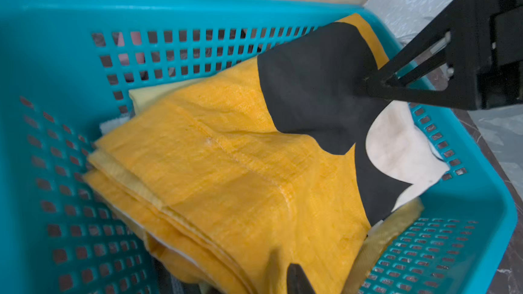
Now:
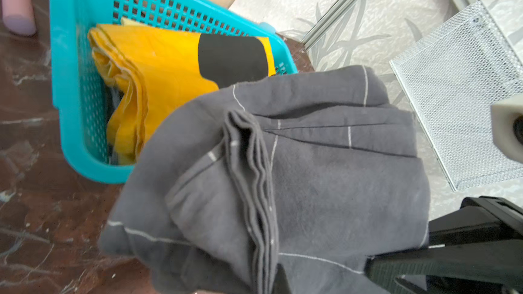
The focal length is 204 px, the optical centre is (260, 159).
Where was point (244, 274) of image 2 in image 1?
moved
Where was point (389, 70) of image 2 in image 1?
out of view
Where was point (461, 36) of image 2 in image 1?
out of view
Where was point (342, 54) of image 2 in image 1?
hidden
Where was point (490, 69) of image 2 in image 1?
out of view
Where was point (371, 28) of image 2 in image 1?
out of view
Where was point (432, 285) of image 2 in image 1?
out of view
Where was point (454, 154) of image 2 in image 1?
out of view
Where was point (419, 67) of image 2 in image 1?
out of view
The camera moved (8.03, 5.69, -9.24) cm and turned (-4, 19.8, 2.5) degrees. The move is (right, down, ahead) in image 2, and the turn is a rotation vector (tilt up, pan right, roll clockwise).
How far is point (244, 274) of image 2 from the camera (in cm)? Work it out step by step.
Same point in image 1: it moved, so can't triangulate
Depth ≈ 7.6 cm
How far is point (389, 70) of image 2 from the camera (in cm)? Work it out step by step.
Same point in image 1: out of view, so can't triangulate
Depth ≈ 64.0 cm
